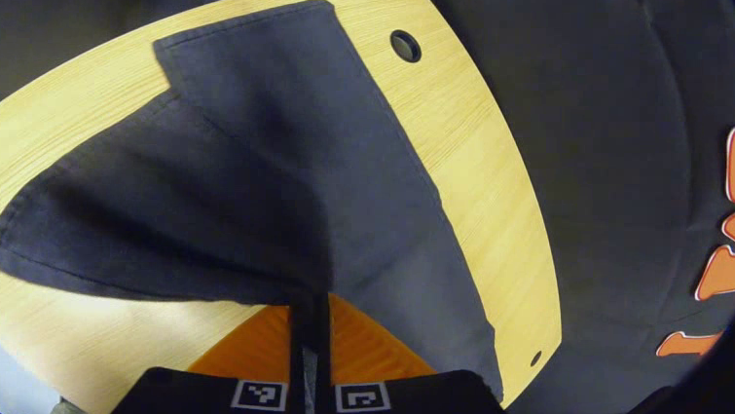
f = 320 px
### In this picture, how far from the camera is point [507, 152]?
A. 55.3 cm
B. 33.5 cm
A.

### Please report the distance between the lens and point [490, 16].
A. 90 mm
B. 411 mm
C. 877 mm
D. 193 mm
B.

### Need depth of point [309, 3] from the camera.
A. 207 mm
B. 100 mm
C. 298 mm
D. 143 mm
C.

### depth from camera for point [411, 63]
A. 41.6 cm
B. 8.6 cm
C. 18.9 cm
A.

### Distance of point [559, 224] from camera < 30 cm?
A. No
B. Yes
A.

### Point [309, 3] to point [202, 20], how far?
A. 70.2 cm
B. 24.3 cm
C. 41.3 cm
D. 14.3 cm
D.

